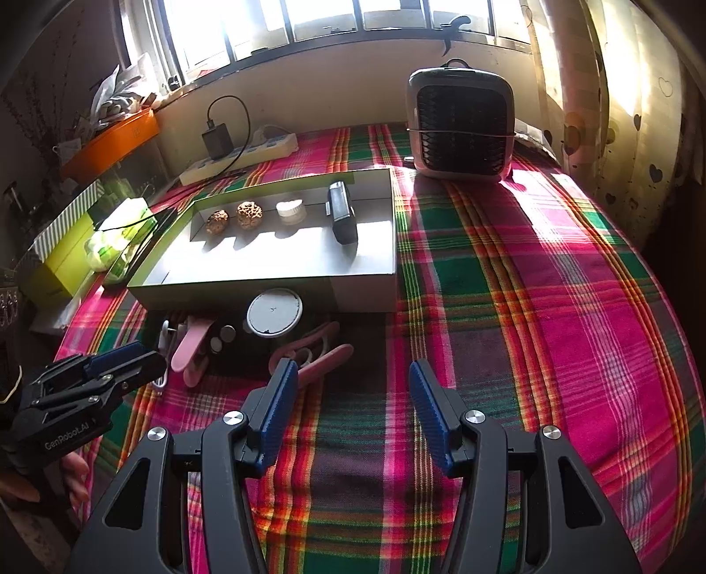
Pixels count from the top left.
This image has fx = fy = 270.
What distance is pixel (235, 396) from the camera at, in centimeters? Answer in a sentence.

Pixel (235, 396) sits 15cm from the camera.

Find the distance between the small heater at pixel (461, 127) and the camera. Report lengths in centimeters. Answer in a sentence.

Along the camera's viewing axis, the small heater at pixel (461, 127) is 22cm out.

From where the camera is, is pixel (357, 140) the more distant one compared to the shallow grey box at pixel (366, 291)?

Yes

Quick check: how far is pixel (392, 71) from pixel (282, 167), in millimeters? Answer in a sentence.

A string stretched from pixel (392, 71) to pixel (282, 167) would measure 308mm.

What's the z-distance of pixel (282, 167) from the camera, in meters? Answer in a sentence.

Measured from the camera, pixel (282, 167) is 0.39m away.

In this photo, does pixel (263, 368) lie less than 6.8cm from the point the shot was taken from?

No

